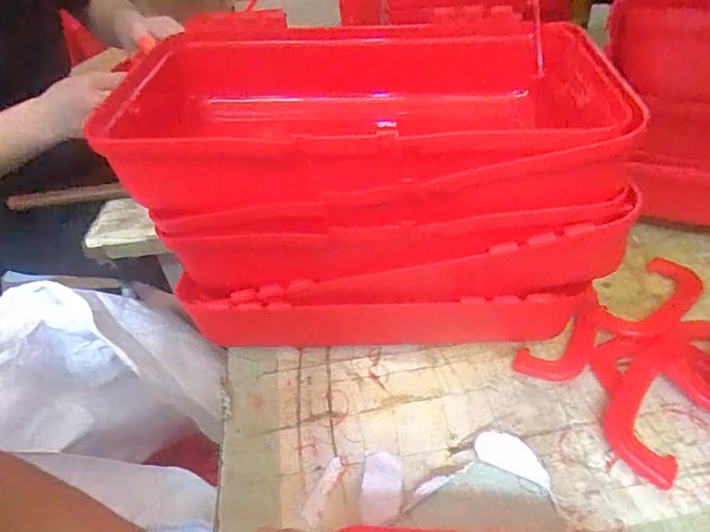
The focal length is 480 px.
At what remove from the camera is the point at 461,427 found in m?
0.38

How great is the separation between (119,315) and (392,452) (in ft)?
1.40

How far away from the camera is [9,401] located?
1.905 ft

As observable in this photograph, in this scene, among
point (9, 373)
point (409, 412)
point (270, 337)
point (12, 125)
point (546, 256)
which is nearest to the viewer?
point (546, 256)

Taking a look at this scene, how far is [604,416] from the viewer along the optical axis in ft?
1.24

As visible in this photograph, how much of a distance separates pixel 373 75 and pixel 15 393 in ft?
1.86

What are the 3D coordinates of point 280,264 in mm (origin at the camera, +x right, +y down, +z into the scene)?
(-58, -1, 375)

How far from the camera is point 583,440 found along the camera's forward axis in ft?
1.20

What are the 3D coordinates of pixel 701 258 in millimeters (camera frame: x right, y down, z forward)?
(363, -8, 506)

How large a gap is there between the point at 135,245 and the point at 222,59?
0.840ft

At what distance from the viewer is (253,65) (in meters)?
0.50

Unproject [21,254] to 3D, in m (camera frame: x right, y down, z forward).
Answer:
(-0.608, -0.020, 0.881)

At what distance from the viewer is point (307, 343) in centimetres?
44.4

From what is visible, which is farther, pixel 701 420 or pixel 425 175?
pixel 701 420

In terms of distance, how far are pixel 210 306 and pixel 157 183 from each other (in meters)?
0.12

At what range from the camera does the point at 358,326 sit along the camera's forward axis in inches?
16.35

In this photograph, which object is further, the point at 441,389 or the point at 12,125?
the point at 12,125

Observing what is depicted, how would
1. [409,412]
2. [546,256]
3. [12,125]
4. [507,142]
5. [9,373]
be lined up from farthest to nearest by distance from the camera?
[12,125] → [9,373] → [409,412] → [546,256] → [507,142]

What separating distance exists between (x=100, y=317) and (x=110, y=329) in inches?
1.02

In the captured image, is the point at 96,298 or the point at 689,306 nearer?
the point at 689,306

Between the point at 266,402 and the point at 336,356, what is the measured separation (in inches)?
2.93

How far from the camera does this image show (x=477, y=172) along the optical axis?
0.31 meters

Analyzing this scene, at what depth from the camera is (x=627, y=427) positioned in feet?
1.21
